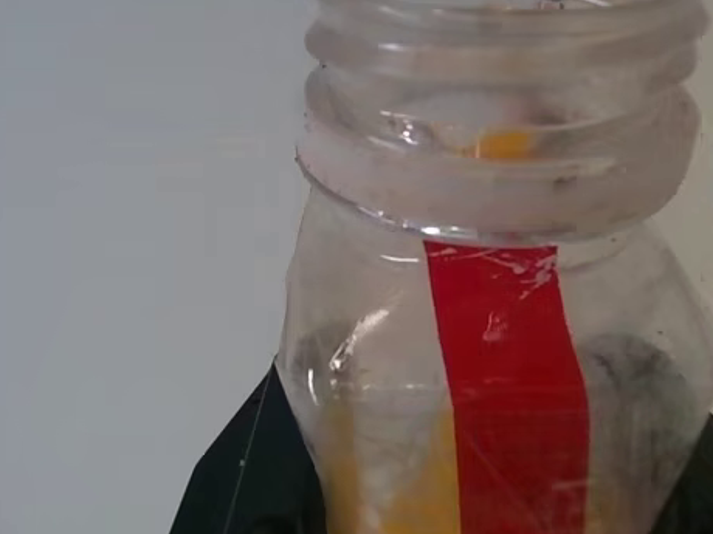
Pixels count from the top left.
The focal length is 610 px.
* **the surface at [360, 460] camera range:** 6.2 centimetres
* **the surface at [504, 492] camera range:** 5.8 centimetres
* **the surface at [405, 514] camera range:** 6.1 centimetres
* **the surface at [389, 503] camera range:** 6.2 centimetres
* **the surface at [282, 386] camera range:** 7.2 centimetres
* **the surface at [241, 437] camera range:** 6.8 centimetres
